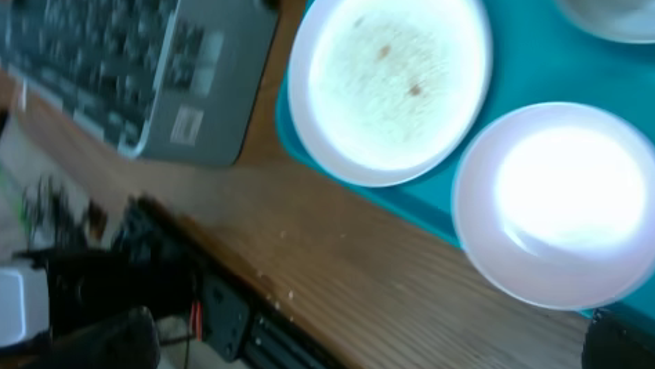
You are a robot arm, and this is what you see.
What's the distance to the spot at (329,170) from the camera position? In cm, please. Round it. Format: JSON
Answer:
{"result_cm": 38}
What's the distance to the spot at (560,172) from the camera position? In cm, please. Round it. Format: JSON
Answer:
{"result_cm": 28}
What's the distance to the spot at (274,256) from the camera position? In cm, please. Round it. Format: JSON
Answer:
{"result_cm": 45}
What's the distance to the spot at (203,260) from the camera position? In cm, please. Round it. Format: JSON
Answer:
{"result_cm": 49}
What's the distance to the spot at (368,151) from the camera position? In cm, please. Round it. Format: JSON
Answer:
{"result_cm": 37}
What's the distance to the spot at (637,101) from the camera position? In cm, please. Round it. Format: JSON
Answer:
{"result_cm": 26}
